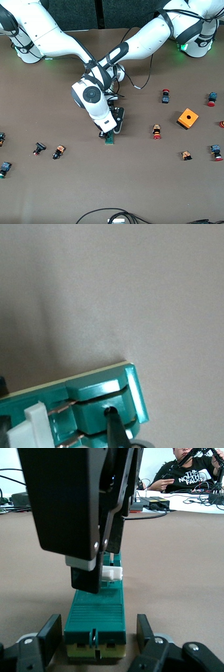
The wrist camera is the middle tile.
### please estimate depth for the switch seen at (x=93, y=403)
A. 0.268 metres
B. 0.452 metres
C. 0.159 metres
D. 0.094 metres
C. 0.159 metres

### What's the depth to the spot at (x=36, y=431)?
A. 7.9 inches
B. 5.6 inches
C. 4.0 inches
B. 5.6 inches

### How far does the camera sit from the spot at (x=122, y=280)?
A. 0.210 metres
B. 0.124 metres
A. 0.210 metres

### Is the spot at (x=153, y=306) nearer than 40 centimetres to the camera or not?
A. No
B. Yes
B. Yes

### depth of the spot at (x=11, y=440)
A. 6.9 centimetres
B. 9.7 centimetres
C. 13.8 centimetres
C. 13.8 centimetres

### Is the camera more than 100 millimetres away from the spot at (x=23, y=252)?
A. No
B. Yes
B. Yes

